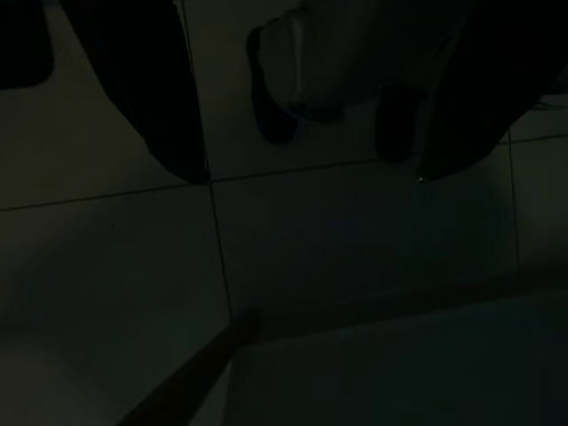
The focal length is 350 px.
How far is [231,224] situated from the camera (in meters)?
0.623

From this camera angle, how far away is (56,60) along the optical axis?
57.4cm

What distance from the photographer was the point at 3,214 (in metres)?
0.596

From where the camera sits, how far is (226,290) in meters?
0.631

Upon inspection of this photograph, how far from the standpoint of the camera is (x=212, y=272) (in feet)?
2.055

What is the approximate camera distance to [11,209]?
0.596 metres

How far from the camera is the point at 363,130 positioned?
624 millimetres

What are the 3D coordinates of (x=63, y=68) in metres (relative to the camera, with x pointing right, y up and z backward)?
(-0.365, 0.249, -0.576)

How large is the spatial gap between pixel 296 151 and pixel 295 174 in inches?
1.59

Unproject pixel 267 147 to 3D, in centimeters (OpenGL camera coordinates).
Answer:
(-2.9, 12.4, -61.4)

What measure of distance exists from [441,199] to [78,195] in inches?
25.78

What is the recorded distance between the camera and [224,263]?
62.8cm

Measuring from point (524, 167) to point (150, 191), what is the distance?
27.81 inches

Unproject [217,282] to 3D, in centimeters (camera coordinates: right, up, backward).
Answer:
(-11.9, -11.3, -62.8)

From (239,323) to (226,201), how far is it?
0.210 meters

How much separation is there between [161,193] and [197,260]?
13.2 centimetres

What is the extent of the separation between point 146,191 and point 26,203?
206 millimetres

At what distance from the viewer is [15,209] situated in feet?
1.957
